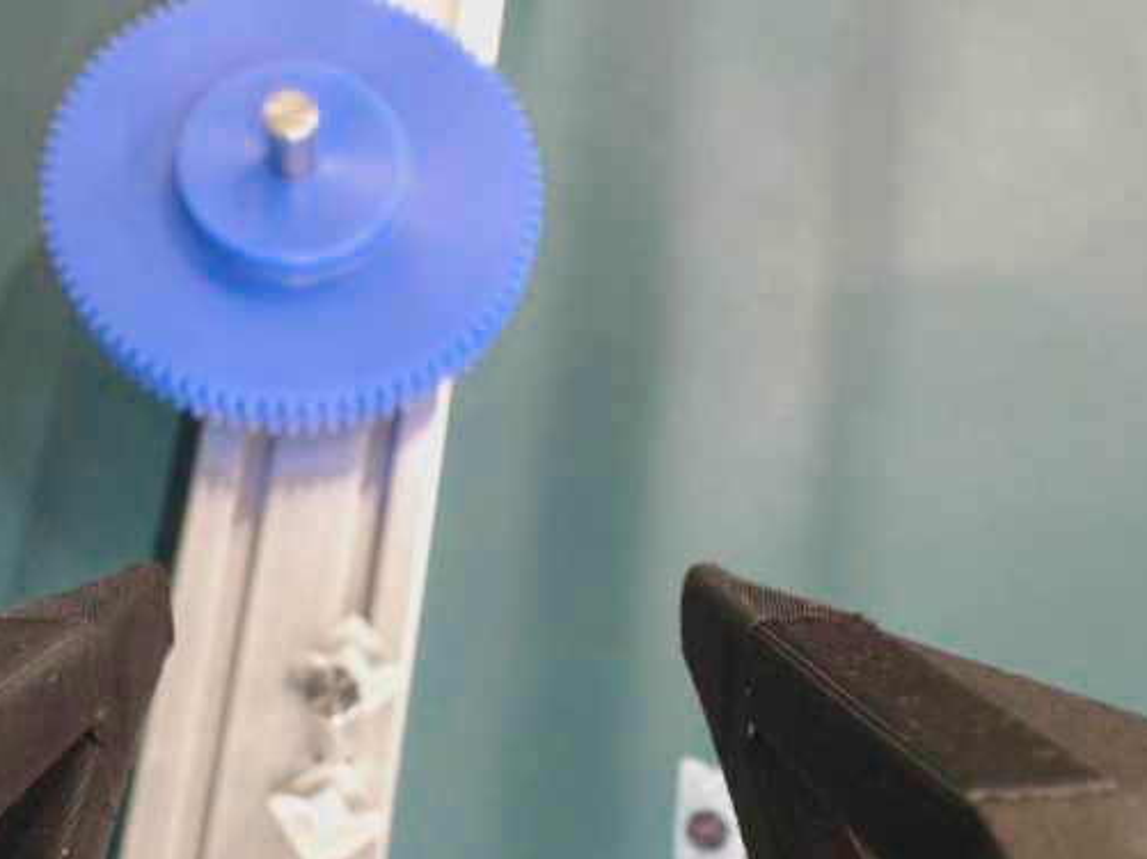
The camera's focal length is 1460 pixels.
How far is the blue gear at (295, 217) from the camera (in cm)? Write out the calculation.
Actual size ≈ 12.0 cm
Edges: (44, 217), (541, 217)
Apparent size = 541 − 44 = 497 px
Distance from the camera = focal length × actual size / apparent size = 1460 × 12.0 / 497 = 35.3 cm
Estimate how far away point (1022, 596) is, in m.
0.396
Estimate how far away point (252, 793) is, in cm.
33.3
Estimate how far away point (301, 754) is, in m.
0.337
